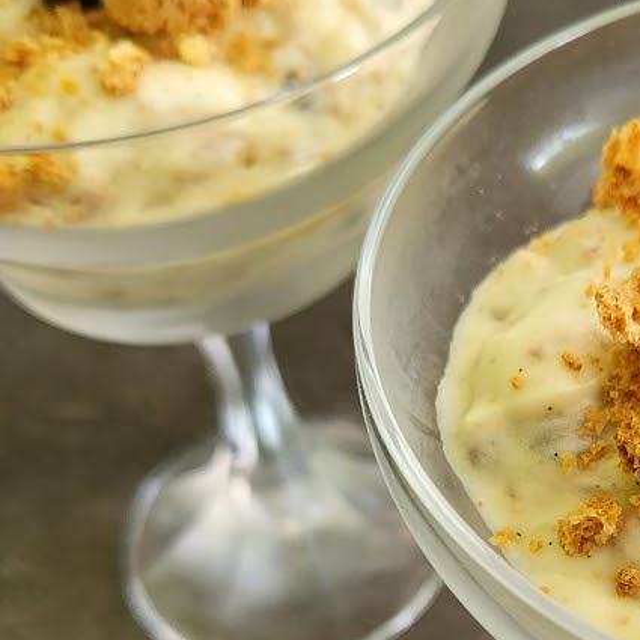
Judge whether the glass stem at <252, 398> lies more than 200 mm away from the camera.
Yes
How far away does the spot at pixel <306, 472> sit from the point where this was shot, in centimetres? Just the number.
32.9
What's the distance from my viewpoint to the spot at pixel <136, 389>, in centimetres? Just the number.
33.0
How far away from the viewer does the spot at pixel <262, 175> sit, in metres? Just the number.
0.249
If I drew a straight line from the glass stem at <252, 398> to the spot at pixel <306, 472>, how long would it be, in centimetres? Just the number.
1.8
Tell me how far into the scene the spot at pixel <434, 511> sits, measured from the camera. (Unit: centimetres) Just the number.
20.2
